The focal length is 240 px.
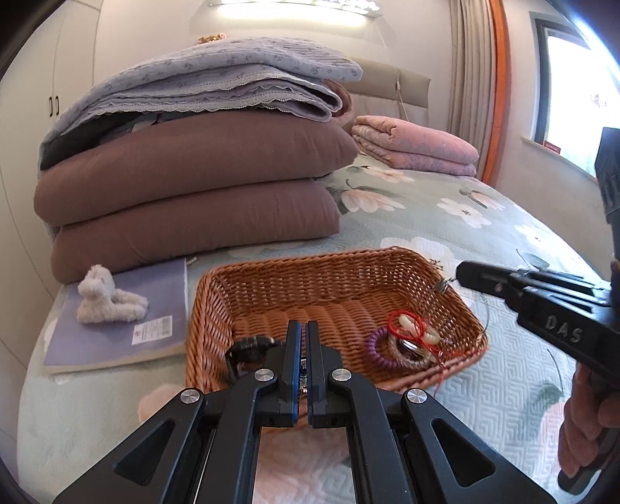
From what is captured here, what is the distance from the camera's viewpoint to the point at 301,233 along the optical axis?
417 millimetres

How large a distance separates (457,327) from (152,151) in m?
0.475

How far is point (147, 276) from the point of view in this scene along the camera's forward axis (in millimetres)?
326

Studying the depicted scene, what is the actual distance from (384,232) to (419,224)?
0.387 feet

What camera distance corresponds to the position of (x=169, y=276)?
0.329m

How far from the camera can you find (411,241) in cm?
45.7

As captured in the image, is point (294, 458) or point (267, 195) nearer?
point (294, 458)

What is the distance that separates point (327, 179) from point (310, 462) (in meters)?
0.748

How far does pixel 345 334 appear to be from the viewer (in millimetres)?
256

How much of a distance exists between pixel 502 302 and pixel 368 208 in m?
0.384

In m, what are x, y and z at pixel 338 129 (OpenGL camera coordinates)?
(0.060, 0.250, -0.388)

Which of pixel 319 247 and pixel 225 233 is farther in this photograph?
pixel 319 247

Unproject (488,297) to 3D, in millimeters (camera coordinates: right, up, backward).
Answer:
(318, -57, -324)

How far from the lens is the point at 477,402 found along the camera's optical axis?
18.7 centimetres

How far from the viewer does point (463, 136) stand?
150.6cm

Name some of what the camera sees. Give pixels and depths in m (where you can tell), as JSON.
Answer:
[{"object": "purple bead bracelet", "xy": [374, 344]}, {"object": "white plush toy", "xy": [105, 299], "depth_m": 0.228}, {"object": "thin silver necklace", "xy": [441, 285]}, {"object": "woven brown basket", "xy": [310, 263], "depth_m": 0.291}, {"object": "black bracelet", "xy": [252, 344]}, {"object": "pink blanket", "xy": [418, 147], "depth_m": 0.909}]

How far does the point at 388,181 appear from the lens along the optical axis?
78.5 centimetres

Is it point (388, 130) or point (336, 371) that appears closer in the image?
point (336, 371)
